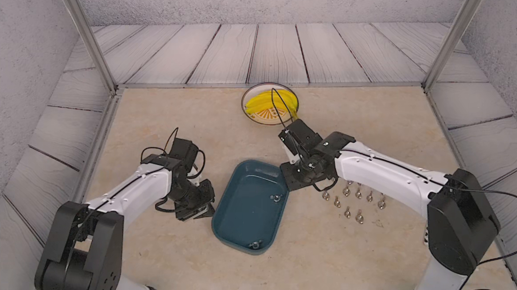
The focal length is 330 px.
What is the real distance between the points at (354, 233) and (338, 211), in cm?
6.7
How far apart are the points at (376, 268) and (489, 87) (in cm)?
60.0
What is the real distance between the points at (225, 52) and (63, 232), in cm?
81.3
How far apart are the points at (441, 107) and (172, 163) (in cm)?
102.2
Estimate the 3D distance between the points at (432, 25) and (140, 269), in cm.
112.5
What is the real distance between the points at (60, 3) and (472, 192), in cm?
108.7
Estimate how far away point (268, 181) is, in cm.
97.9
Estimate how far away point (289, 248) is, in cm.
86.1
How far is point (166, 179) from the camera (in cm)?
62.7
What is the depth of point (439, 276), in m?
0.56
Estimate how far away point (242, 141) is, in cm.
108.5
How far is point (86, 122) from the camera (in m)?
1.07
